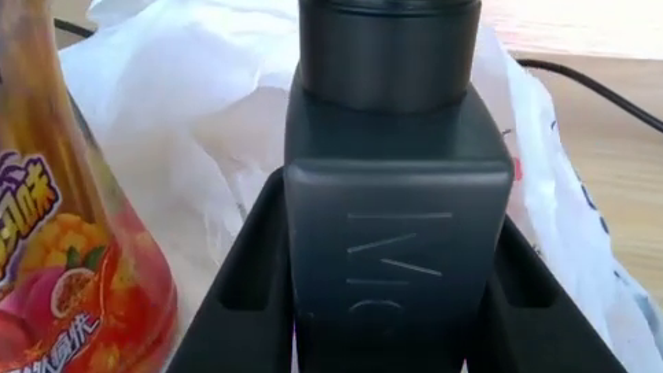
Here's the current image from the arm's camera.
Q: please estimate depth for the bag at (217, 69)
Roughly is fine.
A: about 21 centimetres
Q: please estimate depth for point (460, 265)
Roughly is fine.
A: about 7 centimetres
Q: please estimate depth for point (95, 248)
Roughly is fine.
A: about 11 centimetres
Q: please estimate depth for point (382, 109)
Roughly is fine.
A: about 7 centimetres
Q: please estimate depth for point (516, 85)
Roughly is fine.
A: about 16 centimetres
